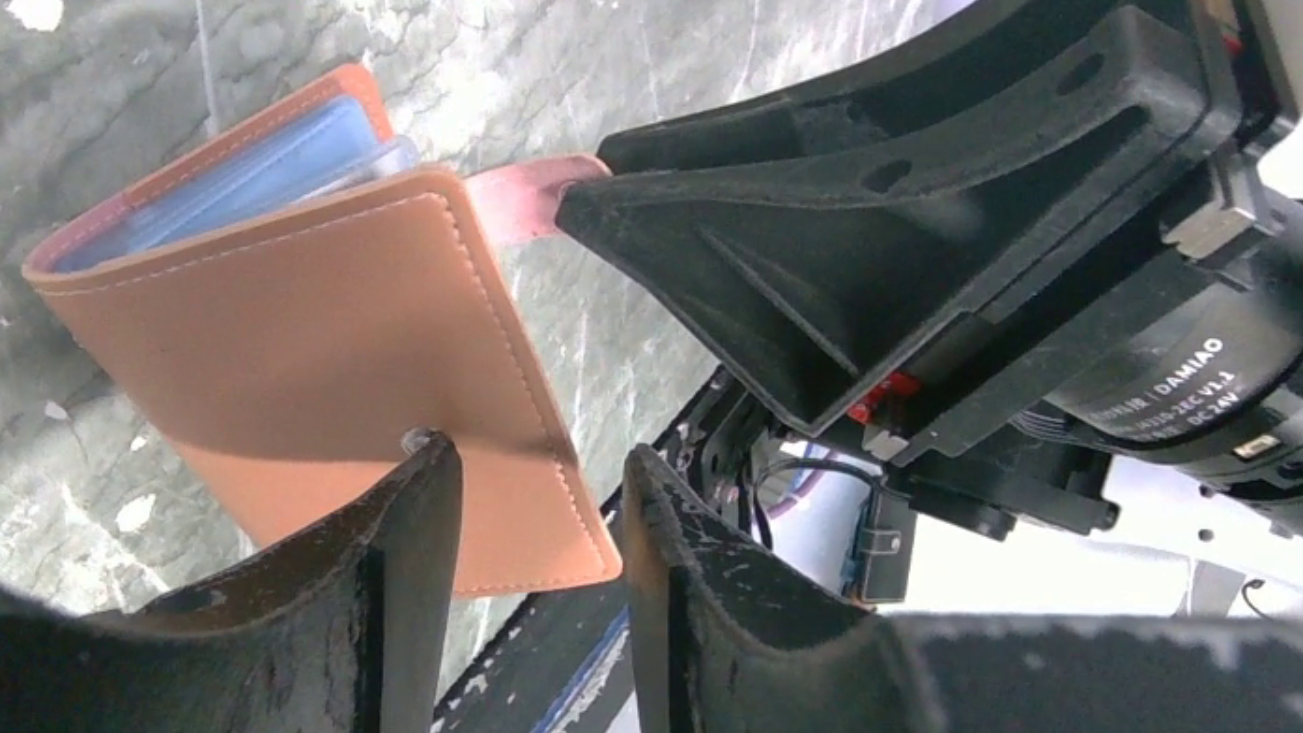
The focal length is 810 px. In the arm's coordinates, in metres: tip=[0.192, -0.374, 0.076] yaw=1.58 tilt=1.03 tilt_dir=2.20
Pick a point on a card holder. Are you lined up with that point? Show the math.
Card holder: at (303, 333)
Spot straight below the gripper: (536, 451)
Gap right in the picture ≈ -0.032 m
Gap up in the picture ≈ 0.027 m
Picture right, in the arm's axes = (cos(yaw), sin(yaw)) = (cos(1.58), sin(1.58)) = (-0.009, 1.000)
Picture up, in the arm's axes = (-sin(yaw), cos(yaw)) = (-1.000, -0.009)
Move = gap right × picture right + gap up × picture up = -0.032 × (-0.009, 1.000) + 0.027 × (-1.000, -0.009) = (-0.027, -0.032) m
Target = tip + move = (0.192, -0.374) + (-0.027, -0.032) = (0.165, -0.406) m
Length of the move = √((-0.027)² + (-0.032)²) = 0.042 m
Lined up (within 0.02 m)? 0.042 ≥ 0.02, so no
